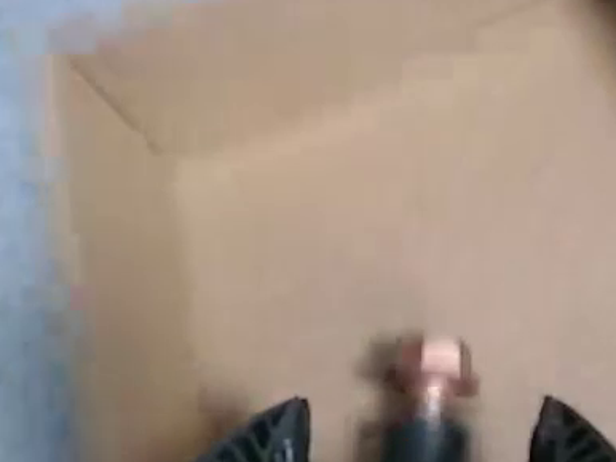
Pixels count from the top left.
I'd like the distance from the camera to the point at <594, 184>.
The camera is 16.9 cm from the point at <594, 184>.
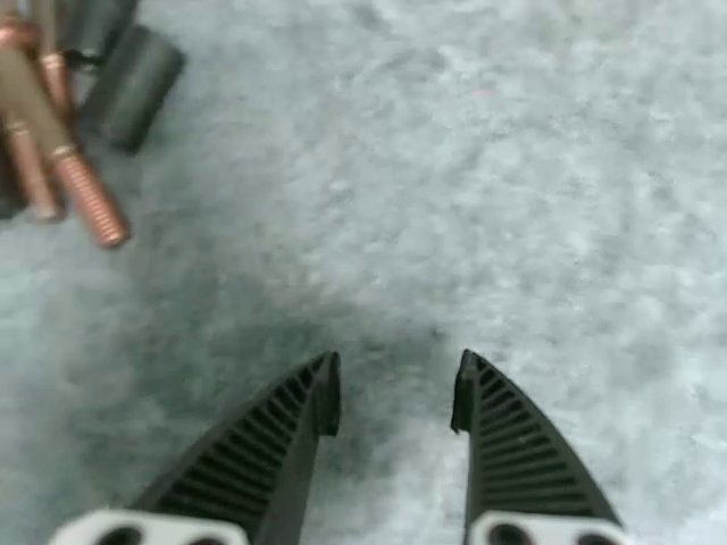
I'd like the distance from the camera to the point at <47, 103>.
The camera is 14.2 cm from the point at <47, 103>.
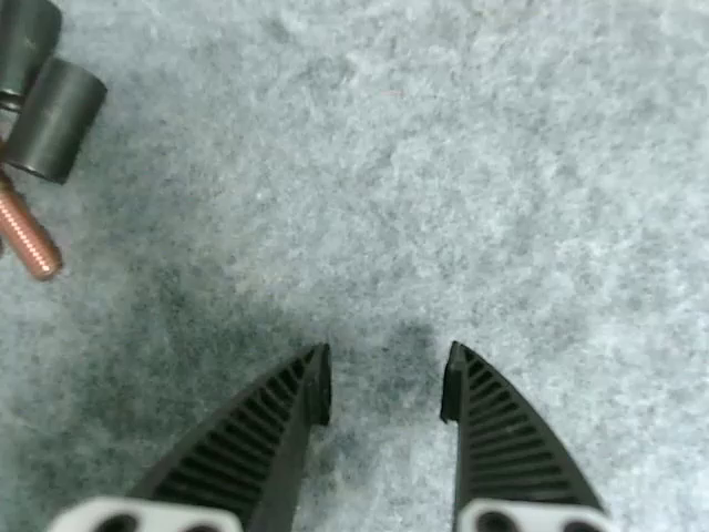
I'd like the distance from the camera to the point at <196, 483>.
The camera is 8.2 cm from the point at <196, 483>.
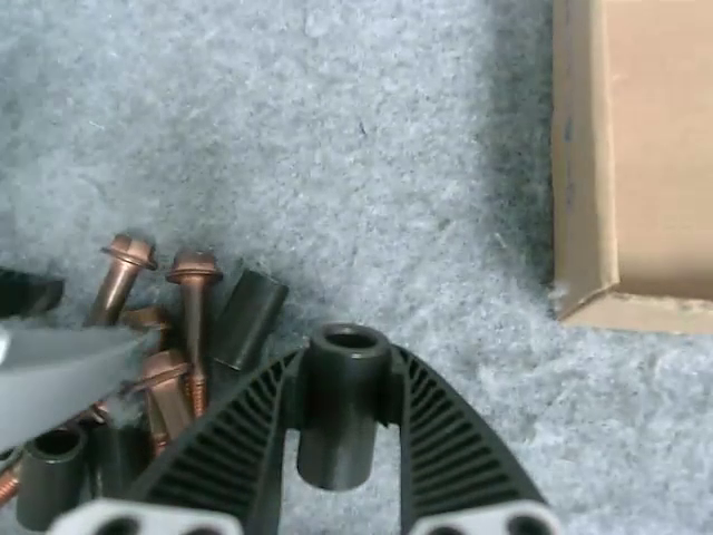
I'd like the distance from the camera to the point at <462, 467>.
The camera is 8.8 cm from the point at <462, 467>.
